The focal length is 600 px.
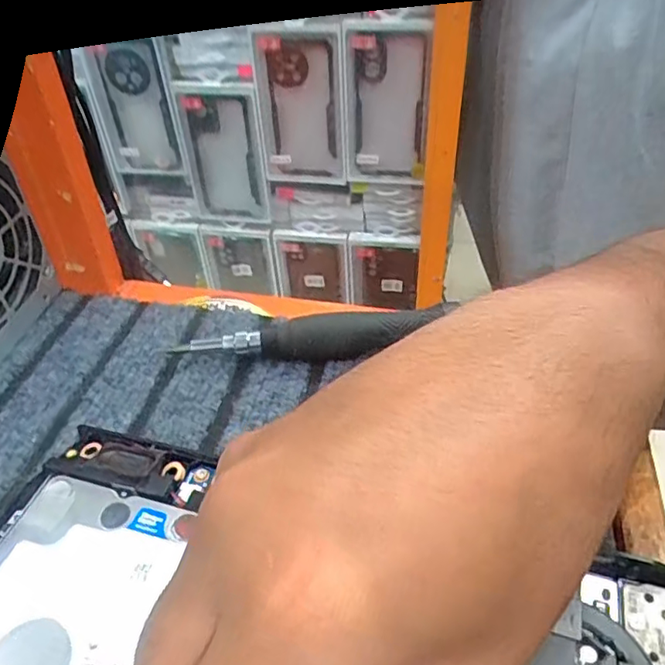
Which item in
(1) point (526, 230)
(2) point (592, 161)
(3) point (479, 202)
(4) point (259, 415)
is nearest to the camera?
(4) point (259, 415)

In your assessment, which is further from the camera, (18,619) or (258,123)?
(258,123)

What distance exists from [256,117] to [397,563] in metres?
0.717

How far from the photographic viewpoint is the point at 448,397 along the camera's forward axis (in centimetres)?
12.5

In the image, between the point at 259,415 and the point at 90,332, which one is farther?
the point at 90,332

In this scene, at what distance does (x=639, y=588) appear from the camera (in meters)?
0.192

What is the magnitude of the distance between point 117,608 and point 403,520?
126 mm

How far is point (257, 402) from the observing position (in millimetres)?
275

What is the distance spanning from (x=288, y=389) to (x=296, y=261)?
61.6 centimetres

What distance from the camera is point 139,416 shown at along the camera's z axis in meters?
0.271

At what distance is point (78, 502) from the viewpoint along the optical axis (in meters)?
0.216

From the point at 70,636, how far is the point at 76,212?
0.203 meters

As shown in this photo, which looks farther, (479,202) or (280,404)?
(479,202)

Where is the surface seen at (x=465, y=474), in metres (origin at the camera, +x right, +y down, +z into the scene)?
(0.025, 0.027, 0.112)

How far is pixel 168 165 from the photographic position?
2.676 feet

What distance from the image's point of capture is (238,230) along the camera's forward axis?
86.7 centimetres

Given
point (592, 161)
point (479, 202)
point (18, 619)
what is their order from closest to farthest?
point (18, 619) → point (592, 161) → point (479, 202)

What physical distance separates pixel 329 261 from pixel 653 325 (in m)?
0.742

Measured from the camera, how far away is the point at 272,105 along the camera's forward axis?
2.381ft

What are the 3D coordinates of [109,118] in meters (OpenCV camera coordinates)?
(-0.291, -0.278, 0.780)

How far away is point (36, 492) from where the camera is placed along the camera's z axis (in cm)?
22.2

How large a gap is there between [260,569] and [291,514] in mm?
11

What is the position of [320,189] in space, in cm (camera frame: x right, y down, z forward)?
(-1.6, -18.9, 78.7)
